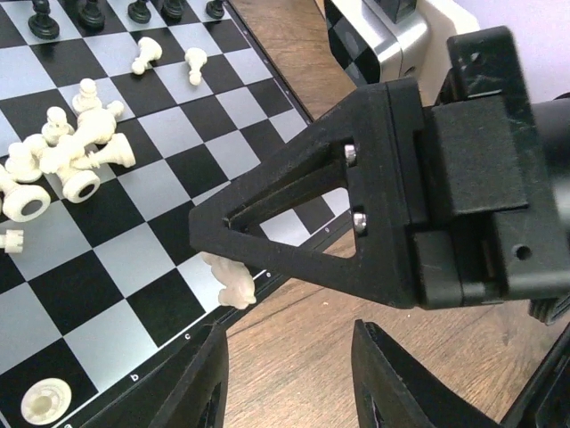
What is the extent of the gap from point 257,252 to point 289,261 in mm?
12

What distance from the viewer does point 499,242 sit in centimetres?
7.5

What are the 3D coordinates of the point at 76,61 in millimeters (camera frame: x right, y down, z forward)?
(-134, -98, 217)

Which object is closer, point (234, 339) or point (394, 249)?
point (394, 249)

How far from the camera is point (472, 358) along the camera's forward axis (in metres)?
0.32

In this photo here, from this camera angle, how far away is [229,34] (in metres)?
0.29

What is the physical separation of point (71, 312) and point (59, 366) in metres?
0.02

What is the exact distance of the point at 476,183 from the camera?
0.08 metres

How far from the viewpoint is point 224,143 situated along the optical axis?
9.84 inches

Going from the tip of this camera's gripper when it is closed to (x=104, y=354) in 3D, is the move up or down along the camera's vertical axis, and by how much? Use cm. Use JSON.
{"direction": "down", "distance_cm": 3.3}

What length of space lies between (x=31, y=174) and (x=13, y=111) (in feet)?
0.14

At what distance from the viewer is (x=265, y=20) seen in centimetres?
34.9

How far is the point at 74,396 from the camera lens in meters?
0.16

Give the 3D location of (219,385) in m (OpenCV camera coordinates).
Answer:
(-0.018, 0.044, 0.090)

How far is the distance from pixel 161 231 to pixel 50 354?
0.08 meters

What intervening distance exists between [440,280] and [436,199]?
20 mm

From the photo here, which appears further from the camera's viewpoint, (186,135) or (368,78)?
(186,135)

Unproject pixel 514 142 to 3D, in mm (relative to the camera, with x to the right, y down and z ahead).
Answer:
(50, -17, 77)

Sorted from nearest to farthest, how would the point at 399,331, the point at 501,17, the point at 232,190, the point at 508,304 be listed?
the point at 232,190
the point at 399,331
the point at 508,304
the point at 501,17

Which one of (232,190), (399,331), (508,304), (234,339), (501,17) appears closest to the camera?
(232,190)

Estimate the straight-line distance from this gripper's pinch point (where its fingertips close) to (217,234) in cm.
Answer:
4.8

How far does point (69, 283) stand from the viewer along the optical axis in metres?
0.17

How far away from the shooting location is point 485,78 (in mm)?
80

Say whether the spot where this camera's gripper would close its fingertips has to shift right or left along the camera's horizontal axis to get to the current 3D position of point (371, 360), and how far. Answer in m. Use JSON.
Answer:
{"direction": "right", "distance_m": 0.018}

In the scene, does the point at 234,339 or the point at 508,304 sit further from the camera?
the point at 508,304

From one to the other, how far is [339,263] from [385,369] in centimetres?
3.7

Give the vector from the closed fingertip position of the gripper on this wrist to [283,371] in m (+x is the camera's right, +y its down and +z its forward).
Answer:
(-0.004, 0.067, 0.134)
